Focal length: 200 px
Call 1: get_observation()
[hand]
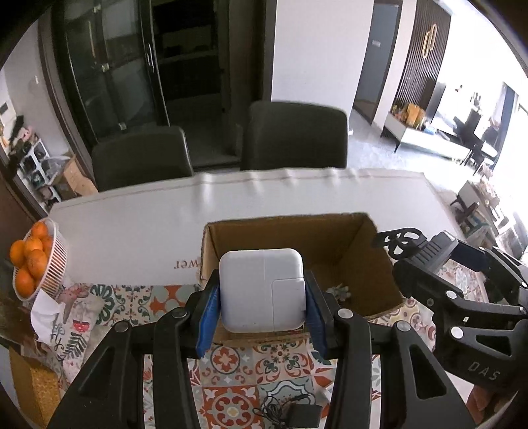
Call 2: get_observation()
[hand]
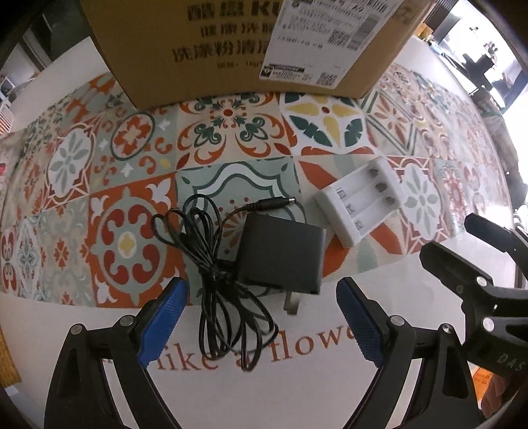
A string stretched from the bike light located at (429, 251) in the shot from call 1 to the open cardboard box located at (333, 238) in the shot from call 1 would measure 201 millimeters.
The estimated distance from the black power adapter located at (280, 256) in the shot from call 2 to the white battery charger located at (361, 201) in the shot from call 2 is 80 millimeters.
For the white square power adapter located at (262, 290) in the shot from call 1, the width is 43 millimeters.
